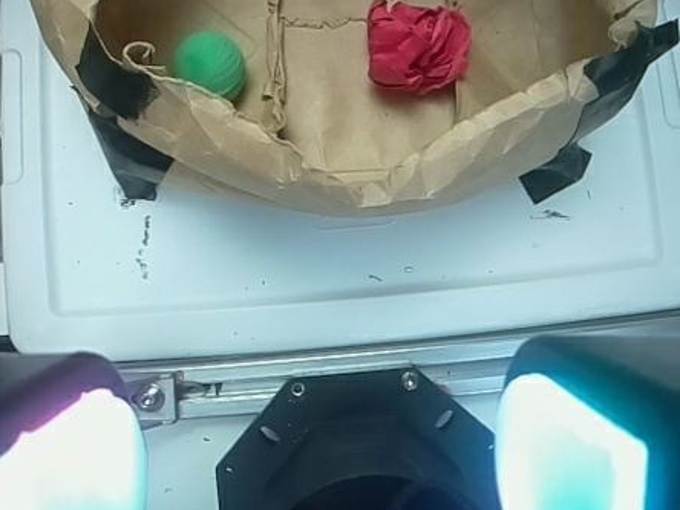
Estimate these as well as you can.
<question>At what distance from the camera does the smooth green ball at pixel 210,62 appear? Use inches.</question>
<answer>Roughly 11.1 in from the viewpoint.</answer>
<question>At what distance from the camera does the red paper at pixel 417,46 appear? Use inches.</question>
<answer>Roughly 10.4 in from the viewpoint.</answer>
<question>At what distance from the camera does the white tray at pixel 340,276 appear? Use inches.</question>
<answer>Roughly 11.3 in from the viewpoint.</answer>
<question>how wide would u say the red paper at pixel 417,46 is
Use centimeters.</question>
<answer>5.8 cm, roughly.</answer>
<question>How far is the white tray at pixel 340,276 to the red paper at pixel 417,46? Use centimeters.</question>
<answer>13.2 cm or so.</answer>
